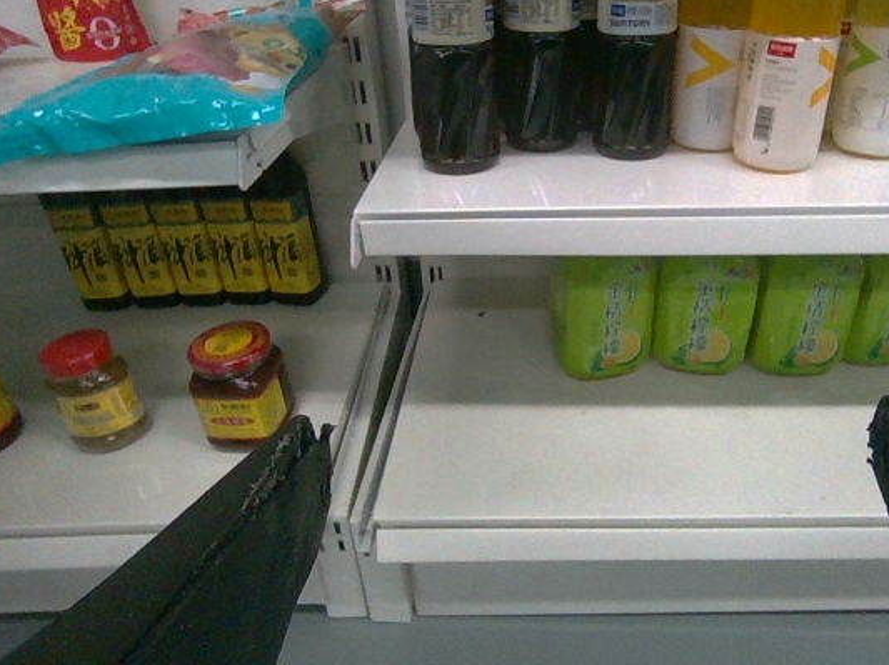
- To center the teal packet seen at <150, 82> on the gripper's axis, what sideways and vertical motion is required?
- 0.251 m to the left / 0.043 m down
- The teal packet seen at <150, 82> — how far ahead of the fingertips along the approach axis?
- Approximately 0.365 m
